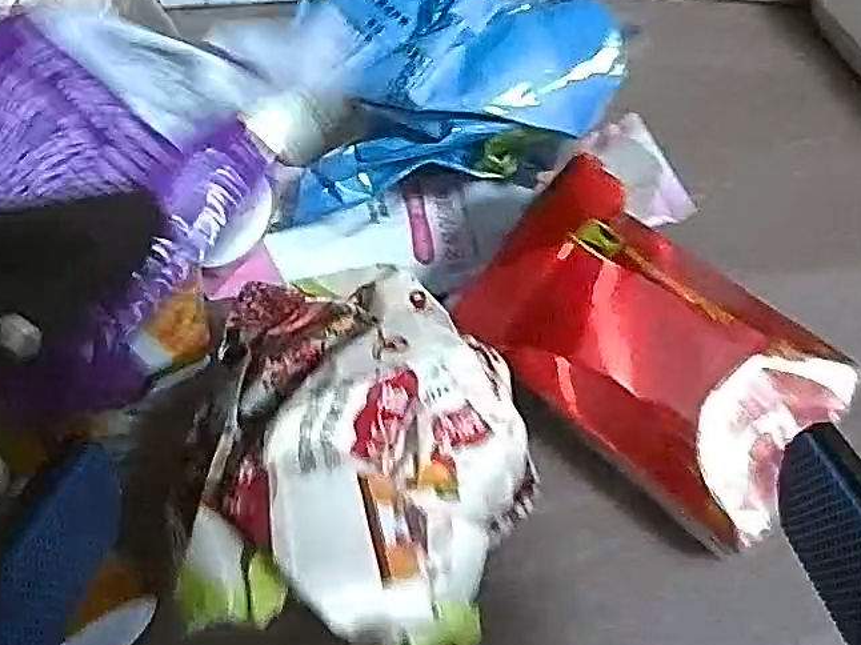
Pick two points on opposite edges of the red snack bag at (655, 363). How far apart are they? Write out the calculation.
Actual size ≈ 4.8 cm
Opposite edges: (594, 441), (724, 276)
Apparent size = sqrt((724 - 594)^2 + (441 - 276)^2) = 210 px
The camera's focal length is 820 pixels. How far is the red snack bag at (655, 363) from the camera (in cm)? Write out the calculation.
Distance from the camera = focal length * actual size / apparent size = 820 * 4.8 / 210 = 18.7 cm
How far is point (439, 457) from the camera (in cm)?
13.5
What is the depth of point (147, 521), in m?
0.16
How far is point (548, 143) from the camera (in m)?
0.20
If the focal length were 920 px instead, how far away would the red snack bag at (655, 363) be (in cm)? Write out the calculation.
Distance from the camera = focal length * actual size / apparent size = 920 * 4.8 / 210 = 21.0 cm
